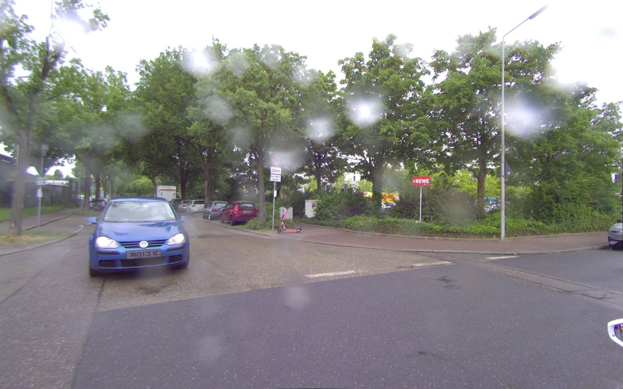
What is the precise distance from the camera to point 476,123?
14618mm

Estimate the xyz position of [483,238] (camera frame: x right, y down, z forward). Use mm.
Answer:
(6911, 1612, 13000)

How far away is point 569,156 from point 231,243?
19002 millimetres

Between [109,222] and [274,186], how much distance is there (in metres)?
23.4

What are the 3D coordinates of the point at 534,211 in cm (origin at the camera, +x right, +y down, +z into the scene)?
(1200, 77, 1740)

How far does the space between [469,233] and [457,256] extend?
5430 mm

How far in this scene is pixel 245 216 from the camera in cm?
1899

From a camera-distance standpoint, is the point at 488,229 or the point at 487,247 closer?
the point at 487,247

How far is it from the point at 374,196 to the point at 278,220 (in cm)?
587

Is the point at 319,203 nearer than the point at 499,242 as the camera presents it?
No

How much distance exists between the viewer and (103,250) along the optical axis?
5576 mm

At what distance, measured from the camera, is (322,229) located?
1495cm

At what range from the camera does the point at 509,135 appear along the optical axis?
49.3ft

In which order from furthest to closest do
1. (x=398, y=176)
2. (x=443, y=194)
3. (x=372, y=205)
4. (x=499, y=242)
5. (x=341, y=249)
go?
(x=398, y=176), (x=372, y=205), (x=443, y=194), (x=499, y=242), (x=341, y=249)

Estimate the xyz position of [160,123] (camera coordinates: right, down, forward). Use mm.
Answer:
(-11396, -5272, 23707)

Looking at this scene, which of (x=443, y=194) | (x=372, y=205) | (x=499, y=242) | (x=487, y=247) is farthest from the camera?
(x=372, y=205)

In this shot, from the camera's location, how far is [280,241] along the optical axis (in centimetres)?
1076

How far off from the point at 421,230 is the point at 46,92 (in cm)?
1546

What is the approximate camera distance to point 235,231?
13.6 m

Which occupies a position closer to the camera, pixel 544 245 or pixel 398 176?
pixel 544 245

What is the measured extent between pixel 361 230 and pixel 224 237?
20.0ft

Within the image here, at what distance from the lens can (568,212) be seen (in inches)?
670

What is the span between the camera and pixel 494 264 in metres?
7.55
